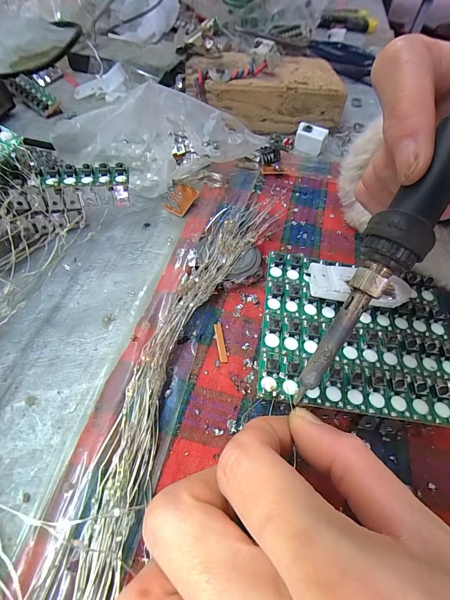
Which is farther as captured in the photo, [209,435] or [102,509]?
[209,435]

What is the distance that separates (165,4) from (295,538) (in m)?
0.538

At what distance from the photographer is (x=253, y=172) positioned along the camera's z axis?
255 mm

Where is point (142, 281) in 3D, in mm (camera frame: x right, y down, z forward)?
(-49, -10, 183)

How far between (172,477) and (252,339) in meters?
0.075

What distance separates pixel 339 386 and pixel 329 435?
38 millimetres

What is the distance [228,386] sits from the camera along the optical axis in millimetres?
144

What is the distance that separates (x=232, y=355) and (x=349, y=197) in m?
0.137

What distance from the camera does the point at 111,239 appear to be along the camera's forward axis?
0.204m

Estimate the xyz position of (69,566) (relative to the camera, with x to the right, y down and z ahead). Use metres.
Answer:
(-0.053, 0.091, 0.099)

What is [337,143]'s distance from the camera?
0.306 metres

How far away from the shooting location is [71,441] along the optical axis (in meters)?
0.128

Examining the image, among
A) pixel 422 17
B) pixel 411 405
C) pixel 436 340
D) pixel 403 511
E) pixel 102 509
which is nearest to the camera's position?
pixel 403 511

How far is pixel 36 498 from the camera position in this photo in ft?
0.376

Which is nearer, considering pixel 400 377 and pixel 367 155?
pixel 400 377

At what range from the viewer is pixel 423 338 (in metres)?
0.151

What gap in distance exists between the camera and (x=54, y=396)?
13.9cm

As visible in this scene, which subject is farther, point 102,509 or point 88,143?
point 88,143

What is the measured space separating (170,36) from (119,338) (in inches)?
18.87

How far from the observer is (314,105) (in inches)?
11.45

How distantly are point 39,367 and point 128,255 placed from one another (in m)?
0.083

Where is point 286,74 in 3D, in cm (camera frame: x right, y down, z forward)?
(5.7, -21.0, 29.9)

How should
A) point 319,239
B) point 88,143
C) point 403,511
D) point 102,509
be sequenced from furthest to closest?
point 88,143 → point 319,239 → point 102,509 → point 403,511
